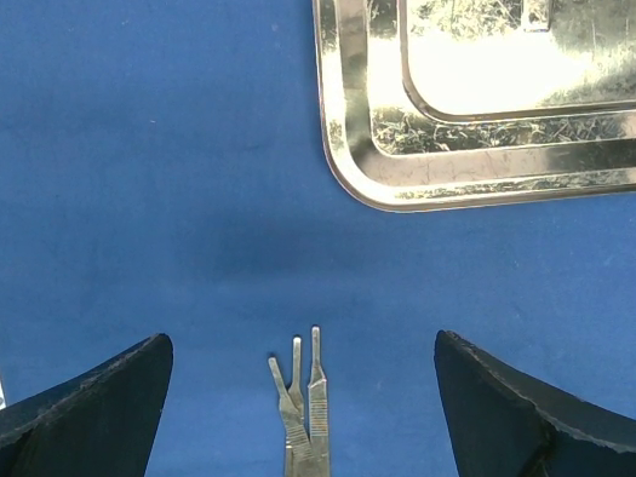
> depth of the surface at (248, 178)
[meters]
Relative to the camera, the surface at (248, 178) sits at a depth of 0.206m.
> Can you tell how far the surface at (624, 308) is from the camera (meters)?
The depth of the surface at (624, 308) is 0.226m.
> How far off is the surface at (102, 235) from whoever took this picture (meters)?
The z-distance from the camera to the surface at (102, 235) is 0.211m.
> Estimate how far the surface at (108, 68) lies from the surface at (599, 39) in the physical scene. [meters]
The direct distance between the surface at (599, 39) and the surface at (108, 68) works out to 0.203m.
